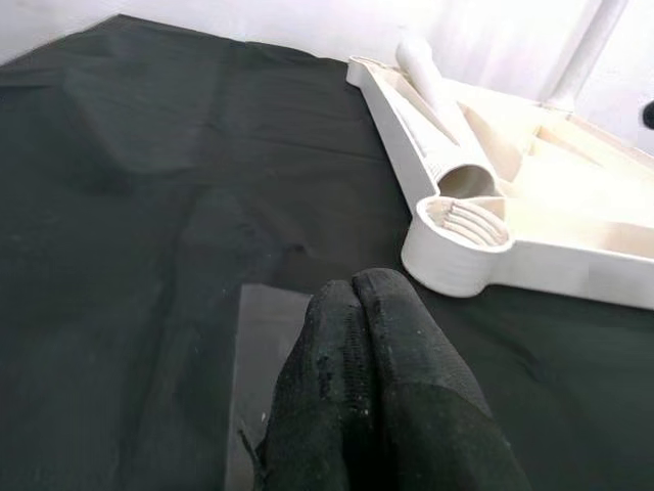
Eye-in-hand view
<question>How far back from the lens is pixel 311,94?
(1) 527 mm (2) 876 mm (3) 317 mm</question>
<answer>(1) 527 mm</answer>
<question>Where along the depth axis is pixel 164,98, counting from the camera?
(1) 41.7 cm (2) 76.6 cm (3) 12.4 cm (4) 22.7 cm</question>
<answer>(1) 41.7 cm</answer>
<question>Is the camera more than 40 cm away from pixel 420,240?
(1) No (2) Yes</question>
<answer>(1) No</answer>
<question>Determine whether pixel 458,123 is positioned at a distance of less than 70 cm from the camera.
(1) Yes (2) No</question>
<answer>(1) Yes</answer>
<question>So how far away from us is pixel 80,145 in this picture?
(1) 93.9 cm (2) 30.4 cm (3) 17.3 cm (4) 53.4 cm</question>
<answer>(2) 30.4 cm</answer>
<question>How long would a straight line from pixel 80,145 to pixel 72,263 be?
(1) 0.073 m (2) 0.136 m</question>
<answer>(2) 0.136 m</answer>
